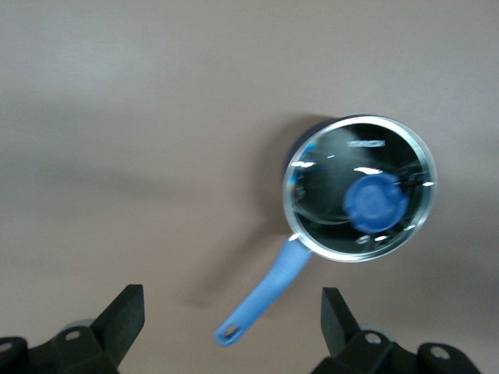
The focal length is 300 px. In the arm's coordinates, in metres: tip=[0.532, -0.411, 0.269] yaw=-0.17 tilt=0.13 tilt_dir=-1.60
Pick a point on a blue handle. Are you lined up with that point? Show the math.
Blue handle: pixel (293, 256)
Where the gripper would land: (241, 192)
Error right in the image ≈ 0.064 m
Error up in the image ≈ -0.063 m
Image right, in the arm's axes = (cos(yaw), sin(yaw)) = (cos(-0.17), sin(-0.17)) = (0.986, -0.169)
Image up, in the arm's axes = (-sin(yaw), cos(yaw)) = (0.169, 0.986)
Move = error right × image right + error up × image up = 0.064 × (0.986, -0.169) + (-0.063) × (0.169, 0.986) = (0.052, -0.073) m
Goal = tip + move = (0.532, -0.411) + (0.052, -0.073) = (0.584, -0.484) m
Distance to move = √(0.052² + (-0.073)²) = 0.090 m
Lined up (within 0.02 m)? 0.090 ≥ 0.02, so no
